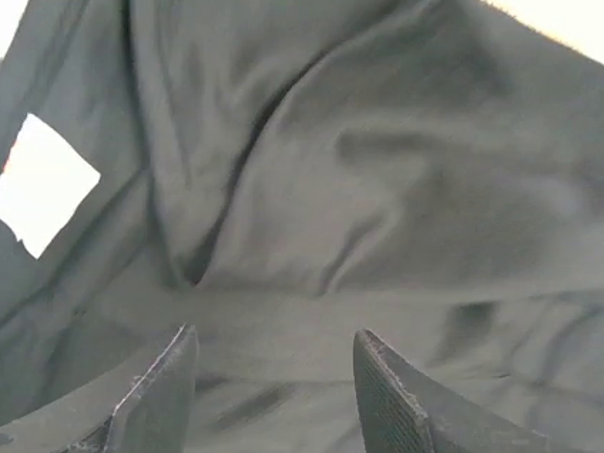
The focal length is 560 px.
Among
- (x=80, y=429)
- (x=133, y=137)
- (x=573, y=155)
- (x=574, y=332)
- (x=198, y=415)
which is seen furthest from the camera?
(x=574, y=332)

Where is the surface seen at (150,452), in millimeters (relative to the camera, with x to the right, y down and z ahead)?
(-27, 40, 96)

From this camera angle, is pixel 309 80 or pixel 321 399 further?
pixel 321 399

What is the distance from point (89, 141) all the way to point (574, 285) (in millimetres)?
190

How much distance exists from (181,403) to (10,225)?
0.254 feet

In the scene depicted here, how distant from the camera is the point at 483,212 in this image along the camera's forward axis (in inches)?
8.35

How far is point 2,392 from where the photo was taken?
0.549 ft

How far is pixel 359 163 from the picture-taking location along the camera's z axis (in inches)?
7.53

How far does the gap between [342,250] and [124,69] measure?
0.09 meters

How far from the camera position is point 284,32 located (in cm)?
17.4

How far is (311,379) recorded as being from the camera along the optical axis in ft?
0.67

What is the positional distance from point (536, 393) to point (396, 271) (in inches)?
3.71

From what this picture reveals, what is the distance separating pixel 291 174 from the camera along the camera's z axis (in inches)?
7.26

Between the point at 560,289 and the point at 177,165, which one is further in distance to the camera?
the point at 560,289

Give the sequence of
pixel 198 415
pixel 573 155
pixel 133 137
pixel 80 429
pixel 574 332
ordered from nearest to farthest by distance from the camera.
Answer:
1. pixel 80 429
2. pixel 133 137
3. pixel 198 415
4. pixel 573 155
5. pixel 574 332

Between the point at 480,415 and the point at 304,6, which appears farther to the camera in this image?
the point at 304,6

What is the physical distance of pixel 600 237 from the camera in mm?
230

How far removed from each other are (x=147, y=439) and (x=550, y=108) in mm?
185

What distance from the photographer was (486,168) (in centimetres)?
20.9

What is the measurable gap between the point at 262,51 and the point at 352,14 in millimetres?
31

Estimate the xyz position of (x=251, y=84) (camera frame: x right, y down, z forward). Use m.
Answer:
(-0.016, -0.043, 0.174)

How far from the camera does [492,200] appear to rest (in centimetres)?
21.2

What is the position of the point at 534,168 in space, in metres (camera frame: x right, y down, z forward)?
(0.087, -0.021, 0.215)
